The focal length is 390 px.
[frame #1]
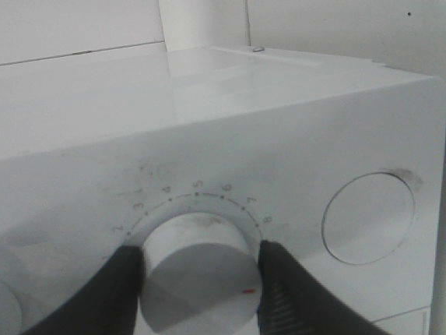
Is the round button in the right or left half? Right
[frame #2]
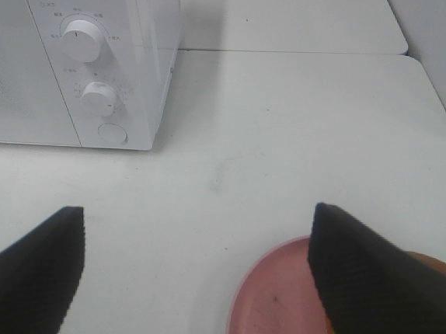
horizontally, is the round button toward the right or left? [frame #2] Left
